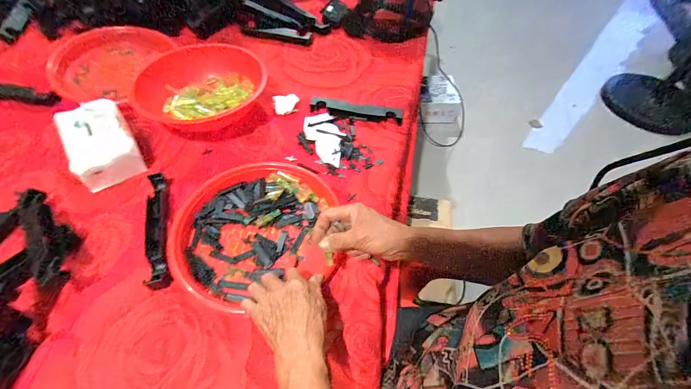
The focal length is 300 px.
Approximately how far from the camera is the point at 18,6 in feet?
2.552

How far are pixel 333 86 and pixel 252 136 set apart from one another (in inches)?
9.68

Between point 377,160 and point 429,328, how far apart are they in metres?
0.306

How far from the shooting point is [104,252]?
456 mm

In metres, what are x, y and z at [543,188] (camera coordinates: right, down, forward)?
(1.115, -0.032, 1.706)

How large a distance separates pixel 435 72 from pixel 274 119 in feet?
3.298

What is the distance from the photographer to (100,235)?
0.470 m

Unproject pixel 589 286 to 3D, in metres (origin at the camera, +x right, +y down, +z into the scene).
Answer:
(0.171, 0.065, 0.213)

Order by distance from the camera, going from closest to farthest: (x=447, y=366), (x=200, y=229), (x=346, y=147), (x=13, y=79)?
(x=447, y=366)
(x=200, y=229)
(x=346, y=147)
(x=13, y=79)

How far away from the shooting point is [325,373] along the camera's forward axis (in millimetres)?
298

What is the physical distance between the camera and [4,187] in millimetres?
513

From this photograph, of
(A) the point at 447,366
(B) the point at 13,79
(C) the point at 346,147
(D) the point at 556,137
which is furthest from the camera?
(D) the point at 556,137

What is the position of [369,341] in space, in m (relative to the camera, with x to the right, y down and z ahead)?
(0.032, 0.197, 0.409)

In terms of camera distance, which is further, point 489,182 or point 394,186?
point 489,182

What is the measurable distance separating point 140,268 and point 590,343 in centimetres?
51.6

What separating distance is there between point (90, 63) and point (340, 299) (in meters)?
0.784

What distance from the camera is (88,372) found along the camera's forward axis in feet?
1.184

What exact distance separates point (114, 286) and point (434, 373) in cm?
43.9

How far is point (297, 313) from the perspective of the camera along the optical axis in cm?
33.2

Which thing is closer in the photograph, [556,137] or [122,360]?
[122,360]

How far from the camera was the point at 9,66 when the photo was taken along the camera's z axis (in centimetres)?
80.1

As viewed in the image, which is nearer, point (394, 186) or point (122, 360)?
point (122, 360)

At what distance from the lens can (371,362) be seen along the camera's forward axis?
396 millimetres
